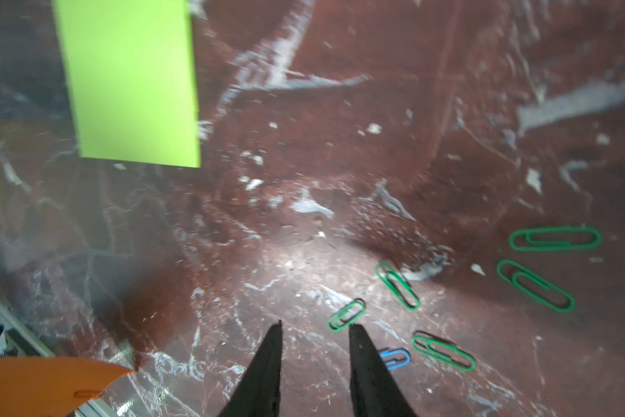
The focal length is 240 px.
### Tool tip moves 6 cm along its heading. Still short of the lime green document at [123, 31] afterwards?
yes

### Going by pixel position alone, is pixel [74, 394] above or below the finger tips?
Pixel [74, 394] appears below the finger tips in the image.

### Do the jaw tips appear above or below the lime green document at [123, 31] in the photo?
The jaw tips appear below the lime green document at [123, 31] in the photo.

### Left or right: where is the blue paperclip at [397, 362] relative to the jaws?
Right, no doubt.

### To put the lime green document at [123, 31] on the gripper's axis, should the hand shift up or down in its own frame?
Move the gripper up.

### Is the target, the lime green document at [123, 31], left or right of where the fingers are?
Looks like left.

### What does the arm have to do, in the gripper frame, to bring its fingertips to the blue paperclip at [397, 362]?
It's 4.4 cm to the right, 4.3 cm down and 1.7 cm forward.

